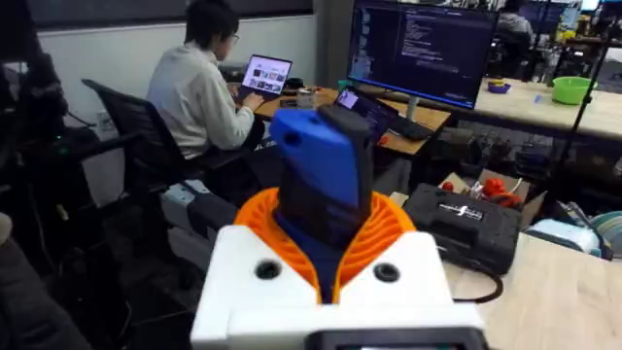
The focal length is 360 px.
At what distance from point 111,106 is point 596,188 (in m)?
2.369

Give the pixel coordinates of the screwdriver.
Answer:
[326, 180]

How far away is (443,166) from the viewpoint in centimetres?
267.2

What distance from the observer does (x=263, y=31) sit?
9.648 feet

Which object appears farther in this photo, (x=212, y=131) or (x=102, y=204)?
(x=102, y=204)

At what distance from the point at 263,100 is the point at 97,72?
95.8 centimetres

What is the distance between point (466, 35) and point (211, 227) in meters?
1.227

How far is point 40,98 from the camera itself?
0.995 m

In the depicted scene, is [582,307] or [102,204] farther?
[102,204]

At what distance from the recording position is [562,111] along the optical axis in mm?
1930

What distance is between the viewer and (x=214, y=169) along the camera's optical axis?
1539mm

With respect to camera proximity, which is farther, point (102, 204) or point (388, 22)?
point (102, 204)

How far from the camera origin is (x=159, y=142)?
56.54 inches

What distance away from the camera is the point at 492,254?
2.144ft

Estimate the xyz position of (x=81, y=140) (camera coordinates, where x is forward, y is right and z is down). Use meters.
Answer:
(1.124, -0.741, -0.094)

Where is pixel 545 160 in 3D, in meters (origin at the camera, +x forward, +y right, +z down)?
(2.454, 1.594, -0.063)

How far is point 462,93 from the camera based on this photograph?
1388 millimetres

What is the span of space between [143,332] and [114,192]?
1.120 m
